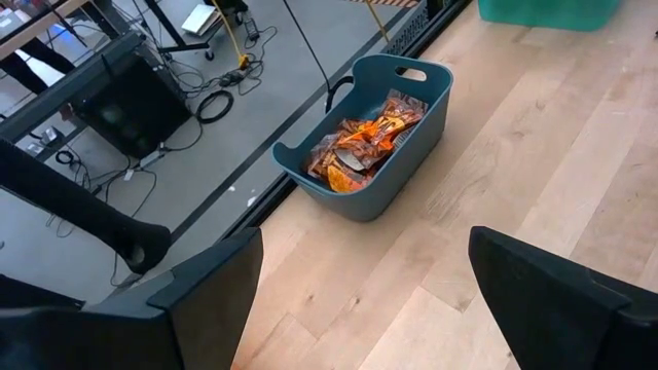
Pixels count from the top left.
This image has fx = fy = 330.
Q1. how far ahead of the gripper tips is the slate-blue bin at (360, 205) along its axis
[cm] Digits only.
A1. 22.2

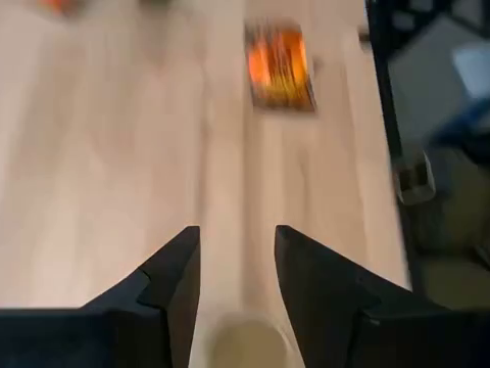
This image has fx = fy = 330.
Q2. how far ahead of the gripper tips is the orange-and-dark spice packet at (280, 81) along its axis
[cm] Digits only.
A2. 32.2

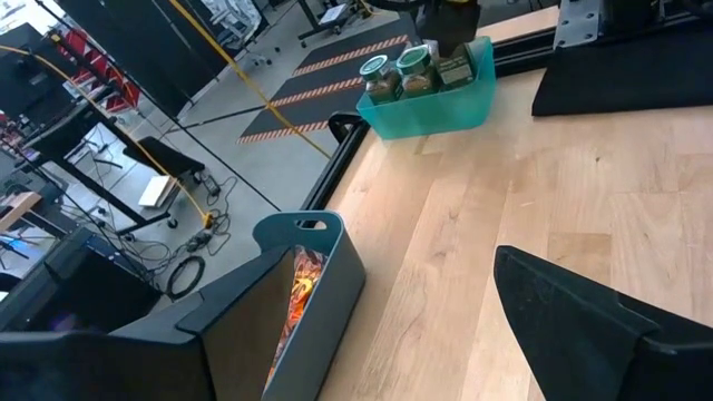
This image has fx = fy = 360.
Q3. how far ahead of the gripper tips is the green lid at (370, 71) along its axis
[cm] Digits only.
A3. 44.2

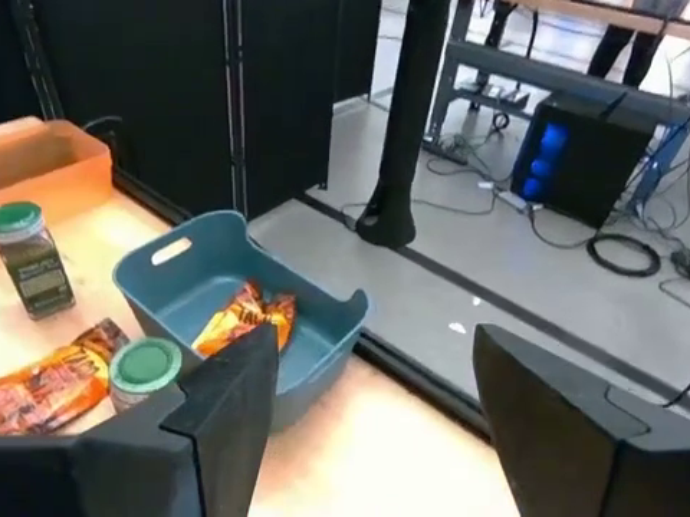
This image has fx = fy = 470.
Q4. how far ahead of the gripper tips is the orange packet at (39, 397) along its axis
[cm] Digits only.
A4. 21.1

